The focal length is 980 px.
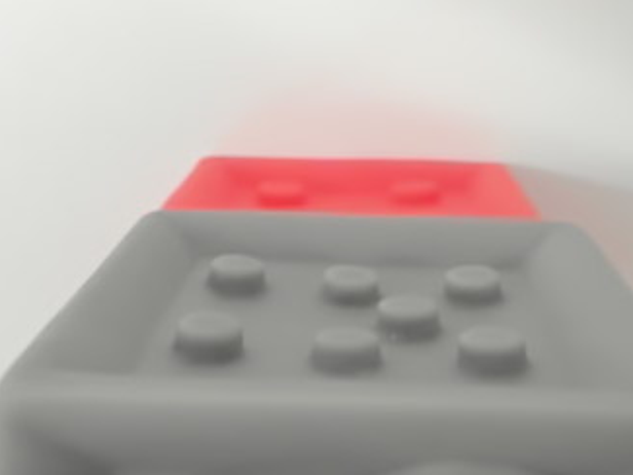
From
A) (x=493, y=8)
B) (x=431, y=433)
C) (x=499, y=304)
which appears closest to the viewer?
(x=431, y=433)

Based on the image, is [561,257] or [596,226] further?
[596,226]

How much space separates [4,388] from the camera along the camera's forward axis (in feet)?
0.246

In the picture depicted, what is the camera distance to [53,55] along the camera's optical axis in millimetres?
172

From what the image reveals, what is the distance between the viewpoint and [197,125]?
0.173 meters

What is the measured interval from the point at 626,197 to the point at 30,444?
0.125m

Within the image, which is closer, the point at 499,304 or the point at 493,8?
the point at 499,304

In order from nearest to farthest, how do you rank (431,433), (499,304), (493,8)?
(431,433) < (499,304) < (493,8)

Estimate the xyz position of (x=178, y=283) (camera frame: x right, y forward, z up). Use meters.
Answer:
(-0.014, 0.103, -0.005)

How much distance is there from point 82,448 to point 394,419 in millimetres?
24

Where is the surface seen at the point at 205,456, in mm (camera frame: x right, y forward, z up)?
(-8, 76, -17)

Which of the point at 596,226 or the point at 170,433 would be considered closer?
the point at 170,433

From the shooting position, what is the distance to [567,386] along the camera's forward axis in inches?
3.09

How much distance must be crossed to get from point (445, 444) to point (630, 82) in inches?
4.34

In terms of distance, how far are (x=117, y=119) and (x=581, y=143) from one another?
3.17 inches

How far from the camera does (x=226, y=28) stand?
0.554 ft

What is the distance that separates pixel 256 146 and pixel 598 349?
98mm

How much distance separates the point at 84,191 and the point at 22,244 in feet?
0.051

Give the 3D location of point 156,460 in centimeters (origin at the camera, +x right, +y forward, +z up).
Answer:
(-1.2, 7.6, -1.7)

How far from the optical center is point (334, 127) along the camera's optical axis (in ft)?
0.564

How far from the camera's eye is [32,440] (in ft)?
0.244

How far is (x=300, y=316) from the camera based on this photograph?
0.095 meters

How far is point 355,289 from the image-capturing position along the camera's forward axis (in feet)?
0.331
